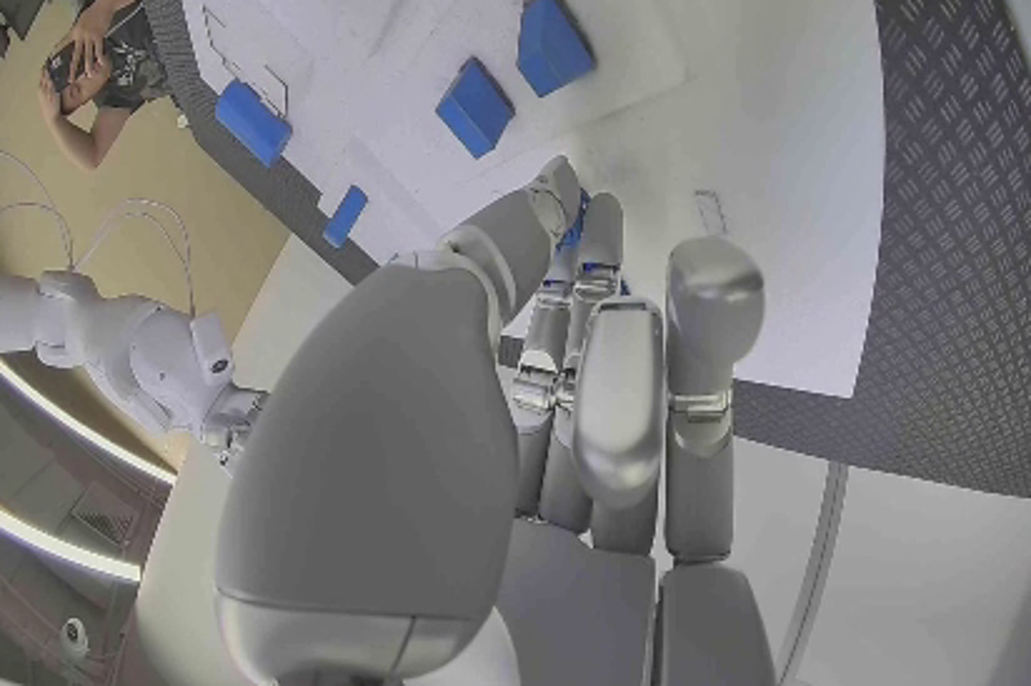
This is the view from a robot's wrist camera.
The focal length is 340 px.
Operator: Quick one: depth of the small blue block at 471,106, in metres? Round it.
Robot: Its depth is about 0.10 m.
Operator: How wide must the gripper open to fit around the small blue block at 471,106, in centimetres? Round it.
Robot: Somewhere near 2 cm.
